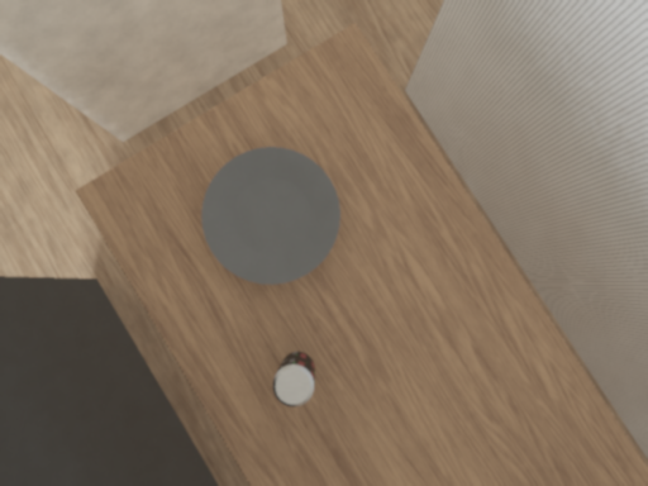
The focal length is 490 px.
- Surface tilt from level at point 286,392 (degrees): 1
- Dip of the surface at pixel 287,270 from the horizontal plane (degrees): 22
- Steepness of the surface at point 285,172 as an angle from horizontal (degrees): 20
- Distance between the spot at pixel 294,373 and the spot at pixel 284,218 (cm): 25
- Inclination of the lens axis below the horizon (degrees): 85
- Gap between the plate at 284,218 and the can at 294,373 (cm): 11
